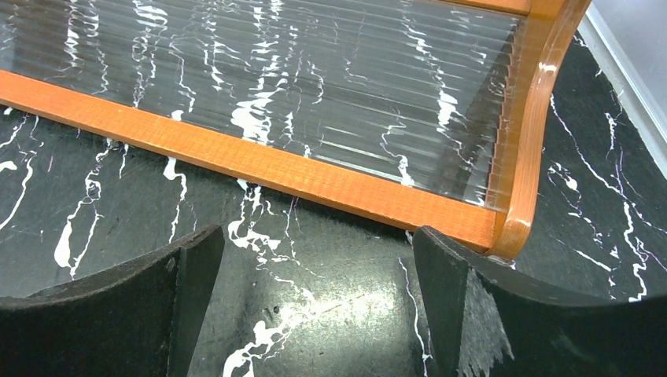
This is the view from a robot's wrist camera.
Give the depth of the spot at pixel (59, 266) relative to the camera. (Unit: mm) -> 186 mm
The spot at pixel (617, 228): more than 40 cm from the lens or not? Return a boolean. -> false
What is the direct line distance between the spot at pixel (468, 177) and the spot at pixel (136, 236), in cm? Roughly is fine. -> 19 cm
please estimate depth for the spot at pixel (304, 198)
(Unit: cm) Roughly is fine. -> 18 cm
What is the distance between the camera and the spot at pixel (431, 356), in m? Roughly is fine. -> 0.16 m
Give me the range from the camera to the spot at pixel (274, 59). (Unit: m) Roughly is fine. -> 0.24 m
